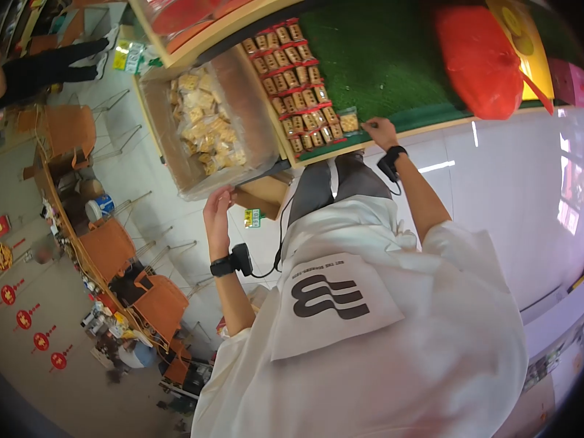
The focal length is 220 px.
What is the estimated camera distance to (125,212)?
1959 mm

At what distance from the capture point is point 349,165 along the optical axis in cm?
95.8

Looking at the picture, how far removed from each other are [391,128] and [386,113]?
0.12 meters

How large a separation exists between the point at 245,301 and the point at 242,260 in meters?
0.09

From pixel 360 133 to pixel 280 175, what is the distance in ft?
2.81

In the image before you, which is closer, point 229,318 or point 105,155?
point 229,318

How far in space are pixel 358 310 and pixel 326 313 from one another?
0.125 feet

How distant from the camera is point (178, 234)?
6.699 ft

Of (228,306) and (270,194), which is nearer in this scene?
(228,306)

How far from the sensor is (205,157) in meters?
0.75

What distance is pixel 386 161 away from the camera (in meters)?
0.52

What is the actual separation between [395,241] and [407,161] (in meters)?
0.20

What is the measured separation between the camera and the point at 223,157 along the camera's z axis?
73.4cm

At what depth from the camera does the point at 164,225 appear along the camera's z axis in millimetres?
2010

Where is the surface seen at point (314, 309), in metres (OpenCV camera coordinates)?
(0.029, 0.113, 0.263)

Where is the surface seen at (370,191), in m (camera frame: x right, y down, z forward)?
(0.194, -0.066, 0.527)

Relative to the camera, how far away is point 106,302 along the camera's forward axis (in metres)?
1.68

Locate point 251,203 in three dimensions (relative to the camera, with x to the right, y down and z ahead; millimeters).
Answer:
(-295, -113, 1620)

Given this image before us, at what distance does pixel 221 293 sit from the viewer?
1.433 ft

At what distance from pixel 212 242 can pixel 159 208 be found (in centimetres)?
185.0

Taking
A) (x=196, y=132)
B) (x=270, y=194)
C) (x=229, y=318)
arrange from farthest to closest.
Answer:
1. (x=270, y=194)
2. (x=196, y=132)
3. (x=229, y=318)

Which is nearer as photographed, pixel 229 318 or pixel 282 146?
pixel 229 318

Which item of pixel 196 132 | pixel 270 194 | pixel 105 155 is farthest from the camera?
pixel 105 155
